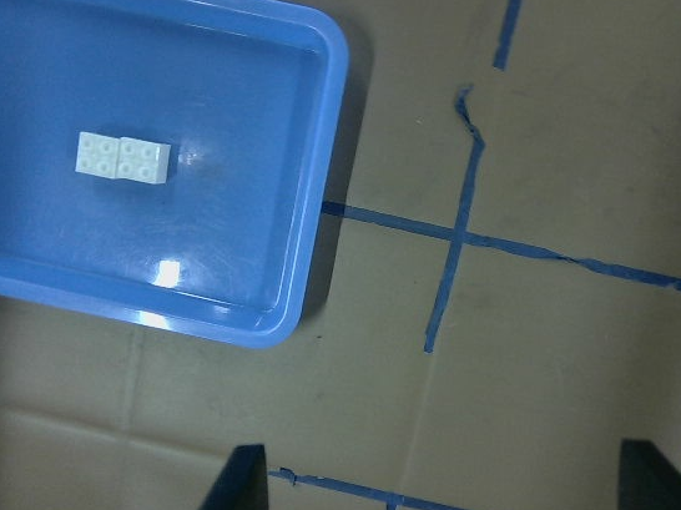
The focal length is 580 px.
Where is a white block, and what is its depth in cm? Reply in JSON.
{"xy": [99, 151], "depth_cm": 46.0}
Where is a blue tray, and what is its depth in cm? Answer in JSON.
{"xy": [223, 76], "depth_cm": 46.5}
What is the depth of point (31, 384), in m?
0.516
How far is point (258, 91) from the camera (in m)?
0.465
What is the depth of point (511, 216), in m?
0.469
